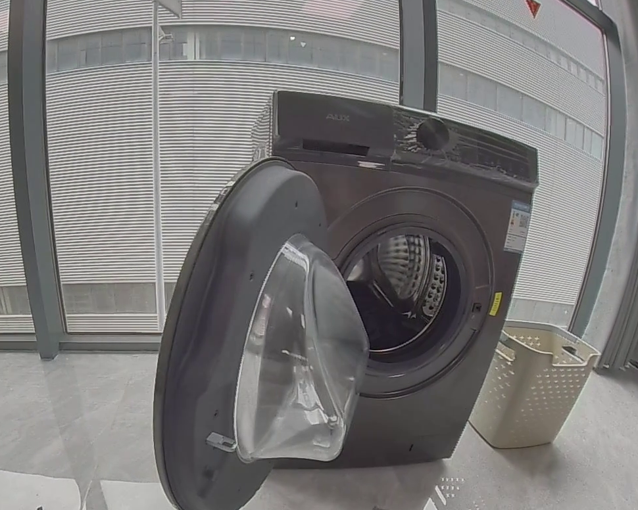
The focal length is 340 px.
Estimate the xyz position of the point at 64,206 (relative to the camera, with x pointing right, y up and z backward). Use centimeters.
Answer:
(-96.1, 24.6, -111.2)

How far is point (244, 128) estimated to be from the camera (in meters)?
1.278

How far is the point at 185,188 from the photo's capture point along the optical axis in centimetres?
125.5

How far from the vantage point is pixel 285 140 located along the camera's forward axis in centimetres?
58.9

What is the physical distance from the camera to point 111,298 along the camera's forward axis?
1.234 metres

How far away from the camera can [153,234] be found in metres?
1.245

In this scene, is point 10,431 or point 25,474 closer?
point 25,474

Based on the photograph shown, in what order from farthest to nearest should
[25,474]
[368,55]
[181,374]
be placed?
[368,55] > [25,474] > [181,374]

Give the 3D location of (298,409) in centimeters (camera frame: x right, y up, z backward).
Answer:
(-1.3, -14.4, -30.5)

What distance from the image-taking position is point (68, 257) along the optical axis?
3.758 feet

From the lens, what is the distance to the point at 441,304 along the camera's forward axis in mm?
814

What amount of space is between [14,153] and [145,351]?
3.052 feet

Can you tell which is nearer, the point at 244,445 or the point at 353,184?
the point at 244,445

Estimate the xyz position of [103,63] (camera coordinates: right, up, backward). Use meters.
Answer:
(-0.721, 0.772, -1.071)

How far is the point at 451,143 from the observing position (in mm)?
674

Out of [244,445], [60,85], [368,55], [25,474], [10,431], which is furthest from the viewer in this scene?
[368,55]

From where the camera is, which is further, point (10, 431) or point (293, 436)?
point (10, 431)

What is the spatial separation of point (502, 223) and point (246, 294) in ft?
2.169

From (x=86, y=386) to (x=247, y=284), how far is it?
104.8 cm

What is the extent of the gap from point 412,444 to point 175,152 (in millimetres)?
1234

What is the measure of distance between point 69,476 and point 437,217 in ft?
3.306

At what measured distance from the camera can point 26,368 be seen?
0.933 m

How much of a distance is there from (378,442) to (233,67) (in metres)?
1.313
